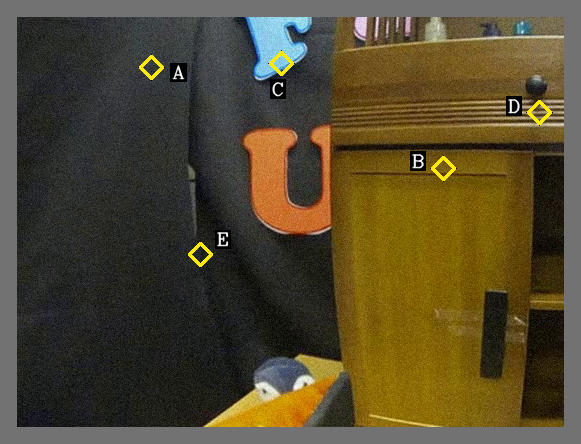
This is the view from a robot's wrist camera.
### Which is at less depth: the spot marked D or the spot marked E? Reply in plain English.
Measured from the camera, the closer of the spot marked D and the spot marked E is the spot marked D.

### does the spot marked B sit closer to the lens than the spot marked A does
Yep

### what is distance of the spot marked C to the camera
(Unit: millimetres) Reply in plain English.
The camera sees the spot marked C at a depth of 1031 mm.

